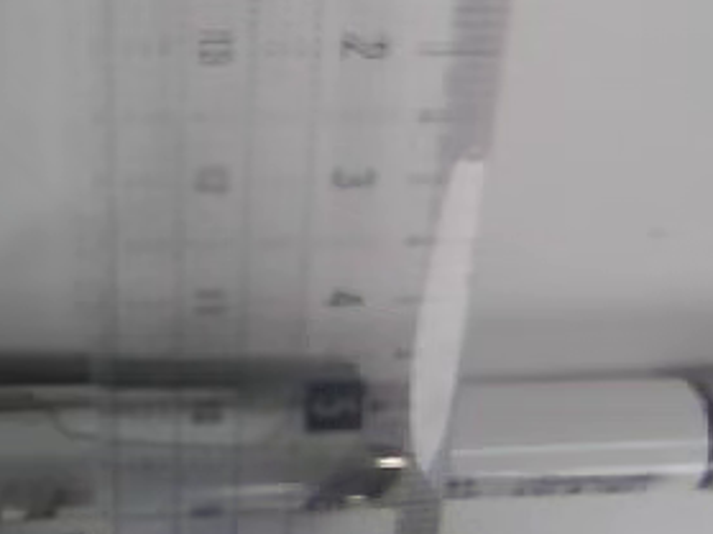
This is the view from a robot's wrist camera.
**camera to the point at column 67, row 34 distance pls
[A] 103 mm
[B] 58 mm
[C] 33 mm
[D] 19 mm**
[A]

**What is the distance between the camera and the point at column 663, row 323?
[A] 128 mm
[B] 219 mm**
[A]

**How far back from the lens is the point at column 305, row 338?
[A] 116 mm
[B] 64 mm**
[A]

**Can you tell how far the point at column 336, row 315 is from the camera?
[A] 116 mm
[B] 235 mm**
[A]

